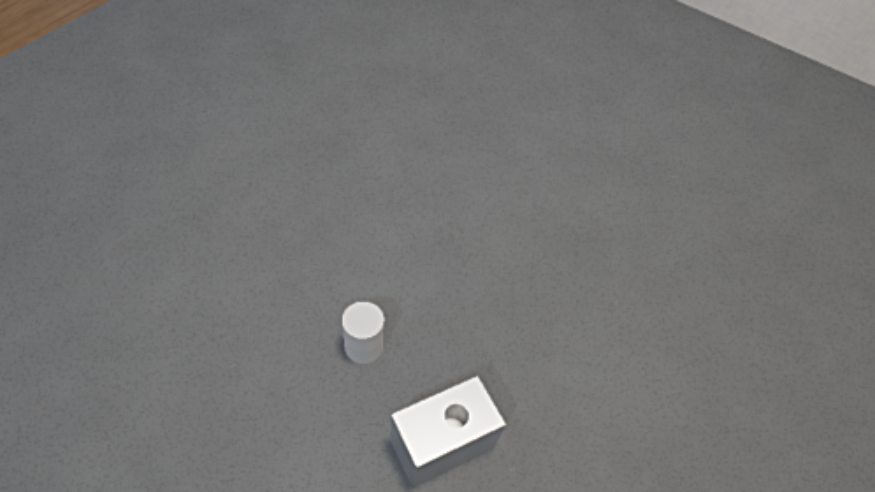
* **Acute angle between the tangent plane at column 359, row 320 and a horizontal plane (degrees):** 0 deg
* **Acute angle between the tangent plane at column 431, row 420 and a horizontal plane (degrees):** 0 deg
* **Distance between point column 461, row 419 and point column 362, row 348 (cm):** 9 cm
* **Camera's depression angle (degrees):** 55 deg
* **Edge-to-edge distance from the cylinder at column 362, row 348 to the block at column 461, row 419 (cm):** 6 cm
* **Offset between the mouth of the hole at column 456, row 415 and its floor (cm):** 3 cm
